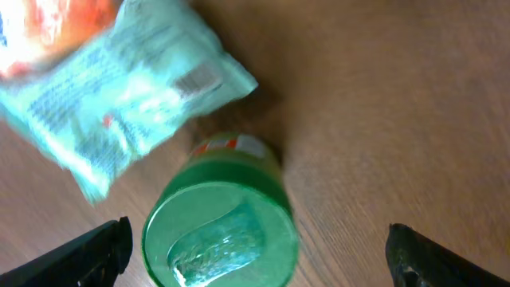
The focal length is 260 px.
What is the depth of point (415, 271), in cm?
7.8
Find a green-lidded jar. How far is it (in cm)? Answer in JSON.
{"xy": [219, 227], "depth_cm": 10.2}
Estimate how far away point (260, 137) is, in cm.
18.0
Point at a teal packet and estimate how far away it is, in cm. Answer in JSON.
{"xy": [119, 95], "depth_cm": 13.6}
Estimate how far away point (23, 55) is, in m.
0.135
